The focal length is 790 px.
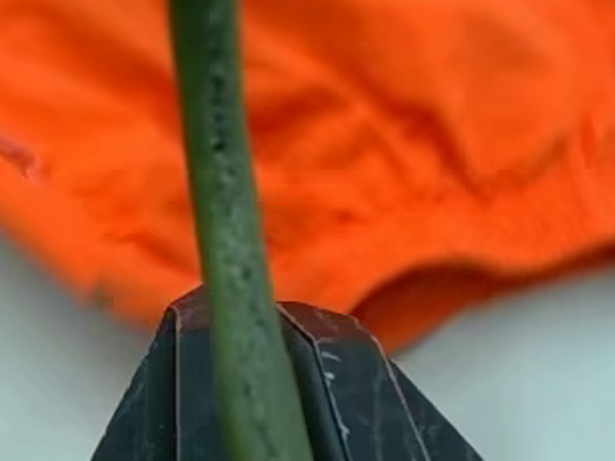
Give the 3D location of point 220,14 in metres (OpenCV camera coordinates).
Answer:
(-0.007, -0.016, 0.061)

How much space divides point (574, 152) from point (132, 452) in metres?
0.19

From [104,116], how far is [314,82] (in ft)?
0.19

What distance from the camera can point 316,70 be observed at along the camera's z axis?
0.22 meters

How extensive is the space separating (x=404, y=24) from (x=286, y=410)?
18.5 cm

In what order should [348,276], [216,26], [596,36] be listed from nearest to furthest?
[216,26]
[348,276]
[596,36]

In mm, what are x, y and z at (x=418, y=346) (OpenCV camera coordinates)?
(29, 31, 219)

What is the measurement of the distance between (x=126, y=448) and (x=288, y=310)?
0.071 ft

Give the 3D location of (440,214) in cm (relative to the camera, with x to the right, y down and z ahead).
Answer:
(3.3, -0.4, 21.0)

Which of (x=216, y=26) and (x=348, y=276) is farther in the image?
(x=348, y=276)

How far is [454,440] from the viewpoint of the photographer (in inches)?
2.64

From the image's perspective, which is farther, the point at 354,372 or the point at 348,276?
the point at 348,276

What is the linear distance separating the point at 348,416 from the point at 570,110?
0.615 ft

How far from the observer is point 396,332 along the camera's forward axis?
19.3 centimetres

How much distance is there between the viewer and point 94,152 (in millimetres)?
192

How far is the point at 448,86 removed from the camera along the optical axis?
224mm

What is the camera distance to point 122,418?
0.07 metres

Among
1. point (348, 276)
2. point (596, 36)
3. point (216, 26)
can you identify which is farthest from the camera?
point (596, 36)

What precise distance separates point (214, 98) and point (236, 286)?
1.5cm

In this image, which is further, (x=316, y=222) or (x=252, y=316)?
(x=316, y=222)

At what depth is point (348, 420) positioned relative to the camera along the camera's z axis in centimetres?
6.5

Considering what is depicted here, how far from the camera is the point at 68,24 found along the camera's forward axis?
0.712 ft

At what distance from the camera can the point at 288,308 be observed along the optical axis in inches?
3.08
